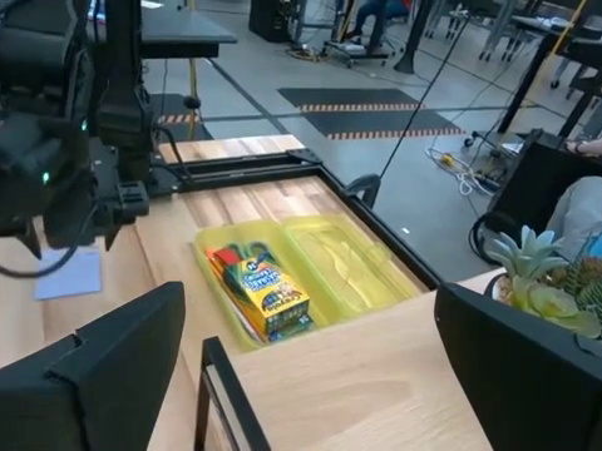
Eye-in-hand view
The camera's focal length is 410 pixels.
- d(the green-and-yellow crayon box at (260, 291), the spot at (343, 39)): 17.3ft
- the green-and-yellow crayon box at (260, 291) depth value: 1.7ft
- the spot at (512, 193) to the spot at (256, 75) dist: 8.6ft
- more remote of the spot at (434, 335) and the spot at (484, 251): The spot at (484, 251)
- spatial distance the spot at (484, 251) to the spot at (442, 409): 7.2ft
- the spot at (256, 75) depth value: 13.0ft
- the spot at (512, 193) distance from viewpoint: 7.7ft
